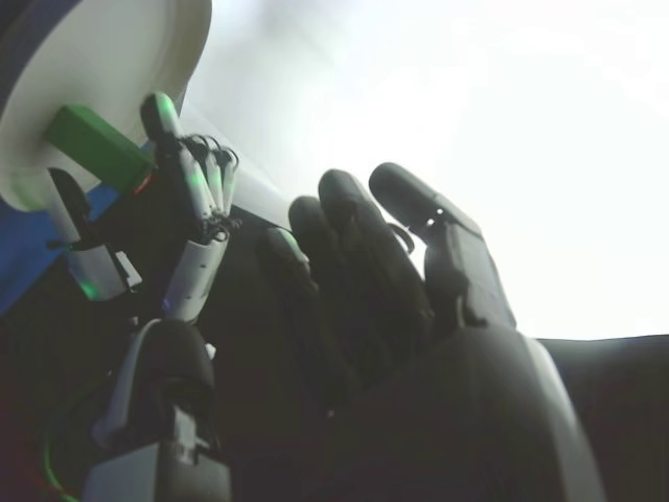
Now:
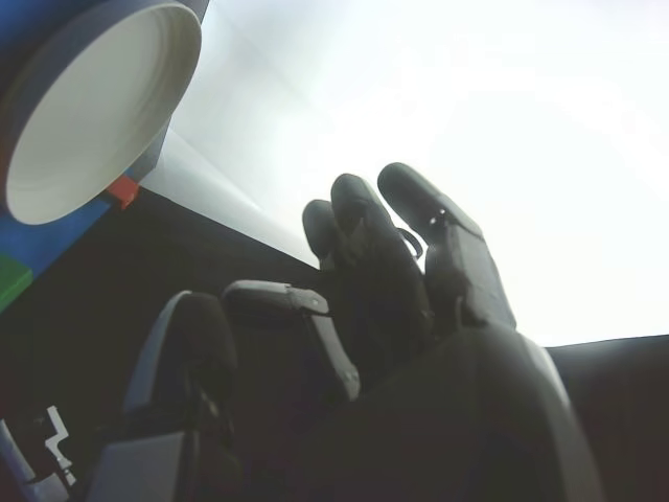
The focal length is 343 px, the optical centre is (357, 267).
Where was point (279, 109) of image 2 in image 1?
[299, 81]
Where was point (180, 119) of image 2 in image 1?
[194, 93]
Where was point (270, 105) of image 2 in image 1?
[289, 76]
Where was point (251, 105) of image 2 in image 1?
[269, 76]
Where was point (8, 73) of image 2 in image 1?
out of view
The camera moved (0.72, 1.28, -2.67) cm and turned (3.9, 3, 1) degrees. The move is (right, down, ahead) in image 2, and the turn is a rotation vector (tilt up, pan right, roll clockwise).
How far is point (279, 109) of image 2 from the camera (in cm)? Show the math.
In image 1: (299, 81)
Lens distortion: small
With the camera's turn undone = (299, 81) rotated by (-3.9, -3, -1) degrees = (280, 110)
Shift in x = 280 − 279 = 1 px, too small to triangulate
Depth ≈ 43.8 cm
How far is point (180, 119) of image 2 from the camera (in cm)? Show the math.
In image 1: (194, 93)
Lens distortion: small
With the camera's turn undone = (194, 93) rotated by (-3.9, -3, -1) degrees = (174, 120)
Shift in x = 174 − 180 = -6 px, too small to triangulate
Depth ≈ 45.8 cm
